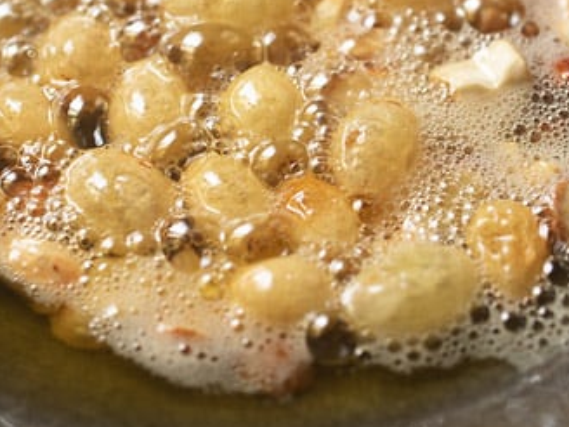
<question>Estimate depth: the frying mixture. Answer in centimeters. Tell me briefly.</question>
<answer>24.7 cm, roughly.</answer>
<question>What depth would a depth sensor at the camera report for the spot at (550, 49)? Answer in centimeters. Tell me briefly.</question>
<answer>Maybe 25.1 cm.</answer>
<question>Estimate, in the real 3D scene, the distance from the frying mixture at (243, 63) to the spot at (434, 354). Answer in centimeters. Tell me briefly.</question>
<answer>Straight line: 4.3 cm.</answer>
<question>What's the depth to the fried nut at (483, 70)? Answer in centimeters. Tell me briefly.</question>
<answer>Looks like 24.5 cm.</answer>
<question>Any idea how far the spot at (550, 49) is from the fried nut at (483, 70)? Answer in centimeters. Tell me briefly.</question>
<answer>approx 1.1 cm</answer>
